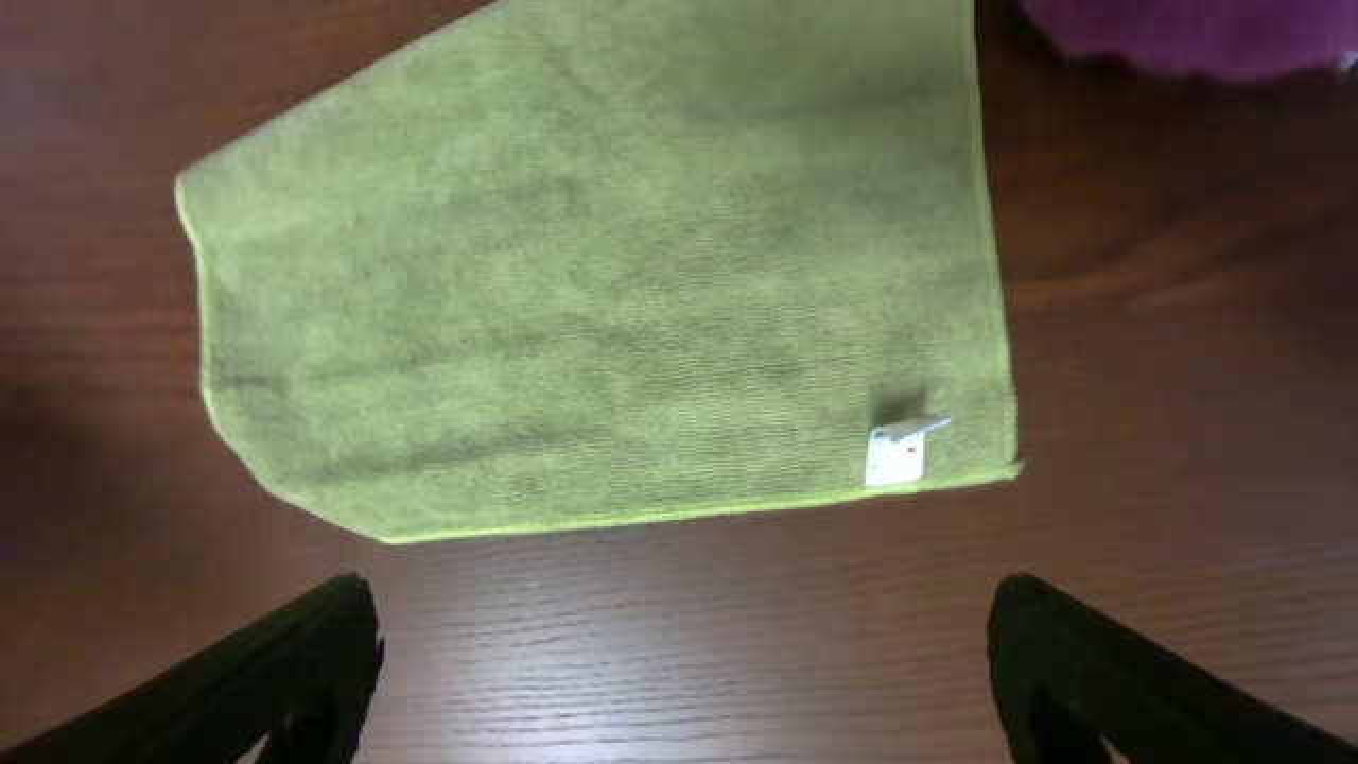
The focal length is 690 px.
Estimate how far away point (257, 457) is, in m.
0.28
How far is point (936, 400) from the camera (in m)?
0.26
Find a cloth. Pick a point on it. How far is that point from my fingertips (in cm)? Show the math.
Where the fingertips would meet: at (671, 631), depth: about 9.5 cm
Cloth: at (597, 253), depth: about 26.8 cm
Ahead = object depth - fingertip depth = 26.8 - 9.5 = 17.3 cm
Right of the fingertips: about -2.9 cm
Down from the fingertips: about -8.4 cm
Total distance = sqrt(ahead^2 + right^2 + down^2) = sqrt(17.3^2 + (-2.9)^2 + (-8.4)^2) = 19.4 cm
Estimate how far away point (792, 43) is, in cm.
26.3
